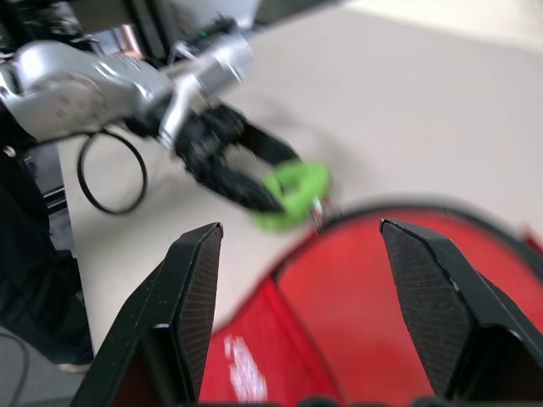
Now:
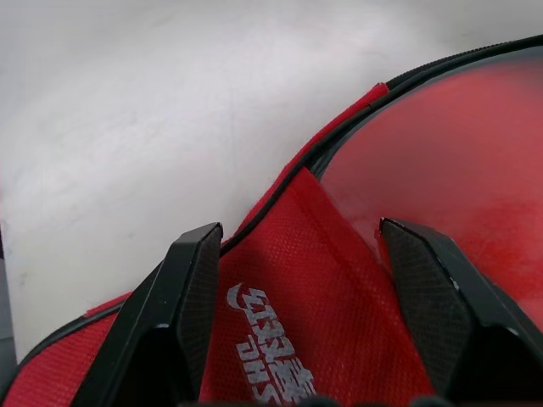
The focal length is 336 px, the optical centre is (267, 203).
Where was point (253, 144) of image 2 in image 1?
[245, 274]
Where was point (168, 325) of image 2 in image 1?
on the gripper
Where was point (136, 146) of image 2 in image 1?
hidden
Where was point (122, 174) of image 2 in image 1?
hidden
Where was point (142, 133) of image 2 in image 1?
hidden
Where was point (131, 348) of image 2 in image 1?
on the gripper
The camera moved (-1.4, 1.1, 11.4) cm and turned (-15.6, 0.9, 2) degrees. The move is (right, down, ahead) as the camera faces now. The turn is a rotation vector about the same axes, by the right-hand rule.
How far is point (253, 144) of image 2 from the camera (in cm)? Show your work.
Same point in image 1: (245, 274)
Lens distortion: small
Corrected for the turn = (245, 274) rotated by (15.6, -0.9, -2) degrees = (241, 182)
Disparity in y = 182 - 144 = 38 px
Pixels from centre = 182 - 203 = -21 px
Depth = (focal length * move down - pixels from centre * move ahead) / disparity = (336 * 1.1 - (-21) * 11.4) / 38 = (369.6 - (-239.4)) / 38 = 609 / 38 = 16.0 cm
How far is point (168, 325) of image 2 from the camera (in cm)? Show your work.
Same point in image 1: it moves with the camera, so can't triangulate
Depth ≈ 6.0 cm
